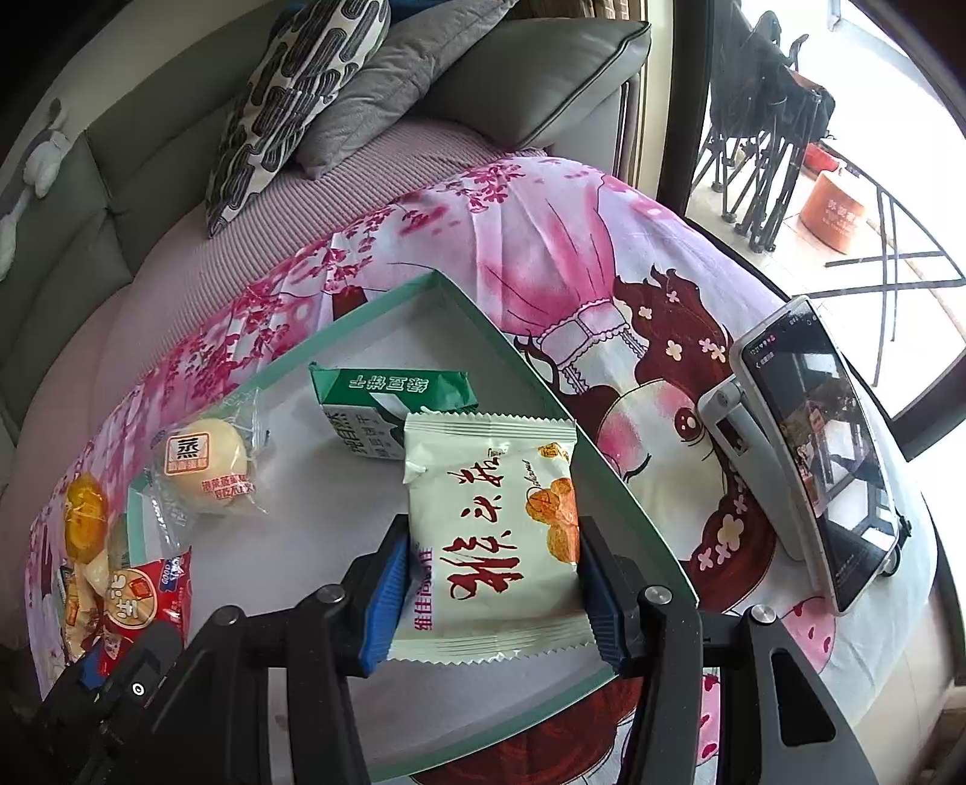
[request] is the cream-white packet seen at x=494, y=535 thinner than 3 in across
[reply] yes
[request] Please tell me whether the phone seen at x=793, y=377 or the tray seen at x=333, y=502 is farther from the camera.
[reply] tray
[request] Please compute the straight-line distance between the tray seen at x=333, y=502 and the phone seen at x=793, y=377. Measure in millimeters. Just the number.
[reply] 236
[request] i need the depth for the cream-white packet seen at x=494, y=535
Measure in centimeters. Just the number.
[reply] 9.8
